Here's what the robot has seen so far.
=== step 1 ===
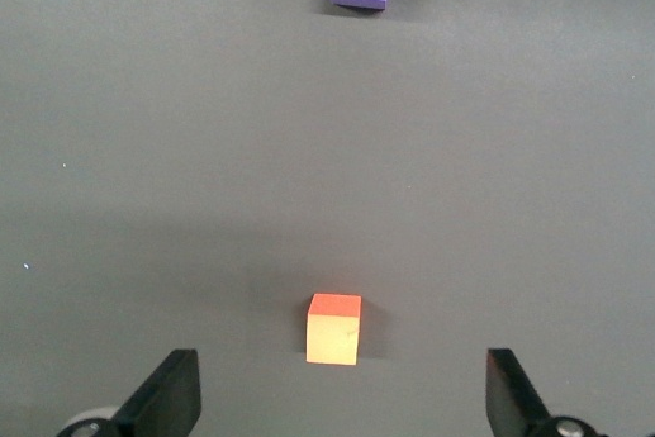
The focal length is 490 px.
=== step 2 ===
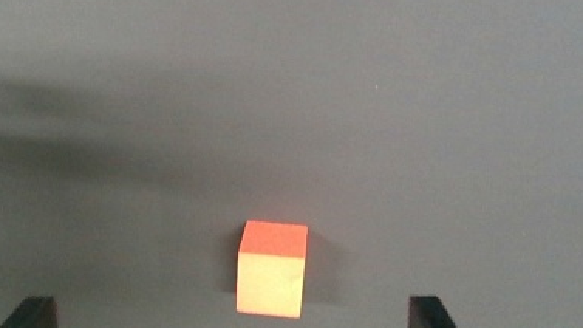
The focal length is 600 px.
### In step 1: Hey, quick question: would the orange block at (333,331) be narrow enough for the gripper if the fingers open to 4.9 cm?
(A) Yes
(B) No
B

